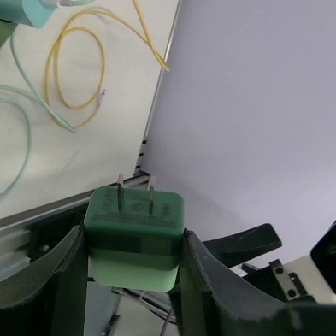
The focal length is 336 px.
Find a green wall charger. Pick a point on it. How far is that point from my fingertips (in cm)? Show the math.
Where the fingertips would meet: pixel (138, 235), depth ≈ 14.9 cm
Green wall charger: pixel (135, 221), depth ≈ 13.5 cm
Forward = object depth - fingertip depth = 13.5 - 14.9 = -1.4 cm
Right of the fingertips ≈ -0.1 cm
Down from the fingertips ≈ -0.7 cm
Total distance = √(forward² + right² + down²) = √((-1.4)² + (-0.1)² + (-0.7)²) = 1.6 cm
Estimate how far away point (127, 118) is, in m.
0.606
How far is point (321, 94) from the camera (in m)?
0.620
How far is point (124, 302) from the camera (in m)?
0.983
